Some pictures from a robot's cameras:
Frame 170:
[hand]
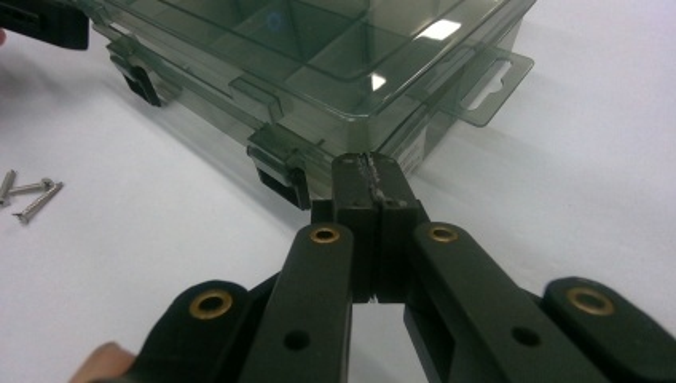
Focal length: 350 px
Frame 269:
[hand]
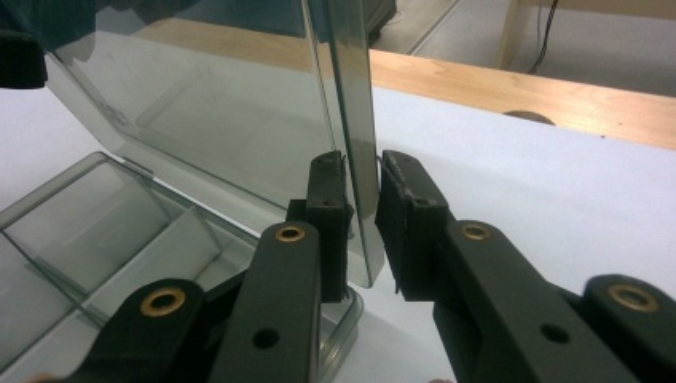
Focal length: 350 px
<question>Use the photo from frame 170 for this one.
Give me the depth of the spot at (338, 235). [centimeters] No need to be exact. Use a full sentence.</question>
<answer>The distance between the lens and the spot at (338, 235) is 7 centimetres.</answer>
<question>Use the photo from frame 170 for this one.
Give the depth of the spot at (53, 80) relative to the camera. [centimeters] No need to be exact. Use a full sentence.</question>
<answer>The distance between the lens and the spot at (53, 80) is 23 centimetres.</answer>
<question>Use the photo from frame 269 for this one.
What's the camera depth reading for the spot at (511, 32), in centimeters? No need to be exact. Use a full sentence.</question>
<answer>Measured from the camera, the spot at (511, 32) is 138 centimetres away.</answer>
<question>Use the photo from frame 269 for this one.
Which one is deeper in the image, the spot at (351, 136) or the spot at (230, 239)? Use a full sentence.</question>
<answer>In terms of distance to the camera, between the spot at (230, 239) and the spot at (351, 136) the larger belongs to the spot at (230, 239).</answer>
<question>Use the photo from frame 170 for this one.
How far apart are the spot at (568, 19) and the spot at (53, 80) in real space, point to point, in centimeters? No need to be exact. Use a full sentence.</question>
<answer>The spot at (568, 19) and the spot at (53, 80) are 33 centimetres apart.</answer>
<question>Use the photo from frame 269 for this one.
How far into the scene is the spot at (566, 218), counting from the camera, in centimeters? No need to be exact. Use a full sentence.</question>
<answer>From where the picture was taken, the spot at (566, 218) is about 20 centimetres away.</answer>
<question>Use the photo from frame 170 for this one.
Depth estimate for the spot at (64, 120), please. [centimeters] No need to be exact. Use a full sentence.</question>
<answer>The camera sees the spot at (64, 120) at a depth of 21 centimetres.</answer>
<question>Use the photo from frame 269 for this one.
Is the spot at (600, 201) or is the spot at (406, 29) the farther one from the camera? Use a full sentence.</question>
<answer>Of the pair the spot at (600, 201) and the spot at (406, 29), the one farther out is the spot at (406, 29).</answer>
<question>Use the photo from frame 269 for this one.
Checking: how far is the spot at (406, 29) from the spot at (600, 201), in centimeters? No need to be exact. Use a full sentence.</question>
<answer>The real-world distance between the spot at (406, 29) and the spot at (600, 201) is approximately 199 centimetres.</answer>
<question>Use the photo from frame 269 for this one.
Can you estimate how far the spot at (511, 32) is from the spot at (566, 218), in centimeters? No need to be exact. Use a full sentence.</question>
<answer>The 3D distance between the spot at (566, 218) and the spot at (511, 32) comes to 146 centimetres.</answer>
